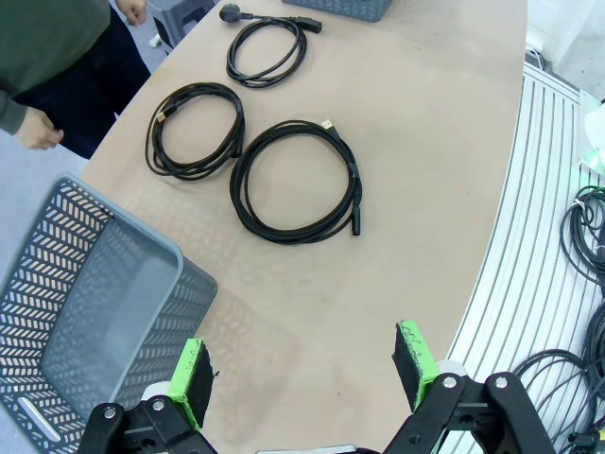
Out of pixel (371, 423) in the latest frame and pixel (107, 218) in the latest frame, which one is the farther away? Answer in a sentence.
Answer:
Given pixel (371, 423) in the latest frame and pixel (107, 218) in the latest frame, the farther one from the lens is pixel (107, 218) in the latest frame.
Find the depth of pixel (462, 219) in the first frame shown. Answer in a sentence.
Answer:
The depth of pixel (462, 219) in the first frame shown is 15.9 inches.
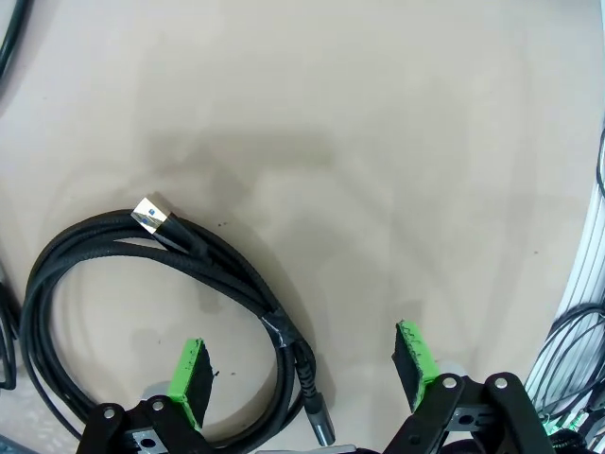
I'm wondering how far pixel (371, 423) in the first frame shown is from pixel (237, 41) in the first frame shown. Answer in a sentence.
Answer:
A string stretched from pixel (237, 41) in the first frame shown to pixel (371, 423) in the first frame shown would measure 23.6 inches.
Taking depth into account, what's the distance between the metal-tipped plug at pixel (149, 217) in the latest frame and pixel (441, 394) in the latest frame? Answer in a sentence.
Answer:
Between the metal-tipped plug at pixel (149, 217) in the latest frame and pixel (441, 394) in the latest frame, the distance is 4.9 inches.
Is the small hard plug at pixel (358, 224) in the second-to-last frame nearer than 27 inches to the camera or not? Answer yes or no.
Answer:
Yes
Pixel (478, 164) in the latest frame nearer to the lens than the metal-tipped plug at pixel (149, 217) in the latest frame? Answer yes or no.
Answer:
No
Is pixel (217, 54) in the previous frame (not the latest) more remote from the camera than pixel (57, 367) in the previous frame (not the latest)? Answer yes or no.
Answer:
Yes
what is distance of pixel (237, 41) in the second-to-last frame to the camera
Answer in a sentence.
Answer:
From where the picture was taken, pixel (237, 41) in the second-to-last frame is about 20.3 inches away.
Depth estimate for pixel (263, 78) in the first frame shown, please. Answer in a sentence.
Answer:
As far as I can tell, pixel (263, 78) in the first frame shown is 19.1 inches from the camera.
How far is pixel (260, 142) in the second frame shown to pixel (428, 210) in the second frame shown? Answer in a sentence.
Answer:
Going straight from pixel (260, 142) in the second frame shown to pixel (428, 210) in the second frame shown covers 3.4 inches.
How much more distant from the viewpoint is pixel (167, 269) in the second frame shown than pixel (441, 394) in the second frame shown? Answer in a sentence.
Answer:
Depth-wise, pixel (167, 269) in the second frame shown exceeds pixel (441, 394) in the second frame shown by 2.6 inches.
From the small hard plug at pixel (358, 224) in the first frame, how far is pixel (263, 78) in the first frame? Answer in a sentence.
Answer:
The small hard plug at pixel (358, 224) in the first frame and pixel (263, 78) in the first frame sit about 10.7 inches from each other.
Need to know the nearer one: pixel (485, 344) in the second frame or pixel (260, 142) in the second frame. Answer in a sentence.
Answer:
Measured from the camera, the closer of pixel (485, 344) in the second frame and pixel (260, 142) in the second frame is pixel (260, 142) in the second frame.
